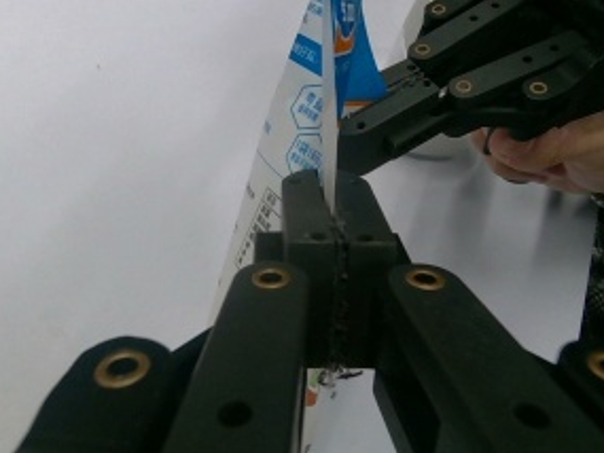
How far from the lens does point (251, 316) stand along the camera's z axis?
69mm

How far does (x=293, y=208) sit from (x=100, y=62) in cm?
28.3

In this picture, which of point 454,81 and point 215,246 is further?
point 215,246

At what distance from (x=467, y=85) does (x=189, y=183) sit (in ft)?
0.631

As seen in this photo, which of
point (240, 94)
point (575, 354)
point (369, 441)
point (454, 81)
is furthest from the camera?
point (240, 94)

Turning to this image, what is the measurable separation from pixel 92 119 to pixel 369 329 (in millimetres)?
274

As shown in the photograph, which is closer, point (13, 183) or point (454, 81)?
point (454, 81)

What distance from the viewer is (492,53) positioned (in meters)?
0.167

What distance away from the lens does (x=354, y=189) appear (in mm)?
119

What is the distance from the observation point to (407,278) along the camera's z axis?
0.079 meters

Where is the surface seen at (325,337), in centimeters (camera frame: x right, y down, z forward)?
(0.4, 2.2, 9.0)

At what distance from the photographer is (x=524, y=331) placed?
293 mm

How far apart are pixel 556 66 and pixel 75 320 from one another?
24.6 centimetres

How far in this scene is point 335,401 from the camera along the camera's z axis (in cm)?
25.3

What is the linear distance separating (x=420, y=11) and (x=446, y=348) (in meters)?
0.259

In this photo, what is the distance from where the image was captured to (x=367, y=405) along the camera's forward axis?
255 millimetres

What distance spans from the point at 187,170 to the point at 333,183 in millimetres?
202

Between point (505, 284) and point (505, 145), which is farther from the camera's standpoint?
point (505, 284)

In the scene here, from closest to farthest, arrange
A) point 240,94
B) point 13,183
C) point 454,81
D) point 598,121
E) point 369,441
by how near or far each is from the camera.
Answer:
point 454,81
point 598,121
point 369,441
point 13,183
point 240,94

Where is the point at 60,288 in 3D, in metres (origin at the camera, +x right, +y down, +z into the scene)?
(-0.133, 0.034, 0.249)

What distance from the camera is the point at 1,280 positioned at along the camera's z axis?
244 mm

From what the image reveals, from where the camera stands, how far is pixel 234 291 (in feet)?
0.246

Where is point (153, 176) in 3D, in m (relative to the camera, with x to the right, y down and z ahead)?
(-0.094, -0.032, 0.289)
